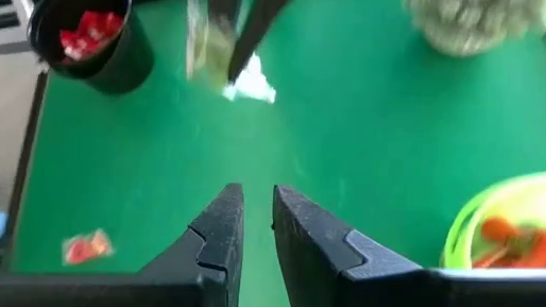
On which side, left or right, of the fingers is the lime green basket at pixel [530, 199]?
right
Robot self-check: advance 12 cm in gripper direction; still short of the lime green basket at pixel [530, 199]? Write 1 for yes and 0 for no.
1
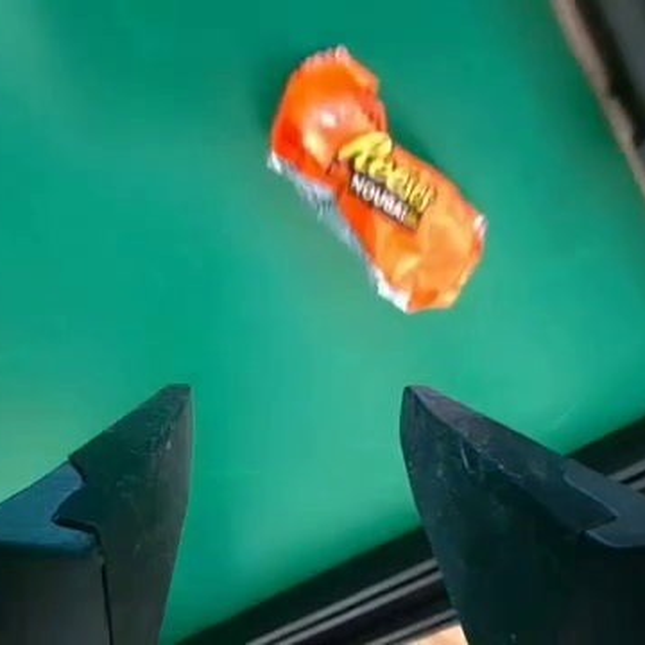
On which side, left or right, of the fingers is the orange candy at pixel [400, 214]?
right
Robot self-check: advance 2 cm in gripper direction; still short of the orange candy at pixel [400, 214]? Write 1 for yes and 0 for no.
1
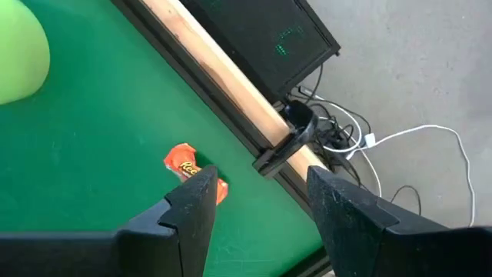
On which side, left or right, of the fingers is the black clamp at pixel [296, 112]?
right
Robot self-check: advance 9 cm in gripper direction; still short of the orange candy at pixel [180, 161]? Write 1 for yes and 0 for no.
1
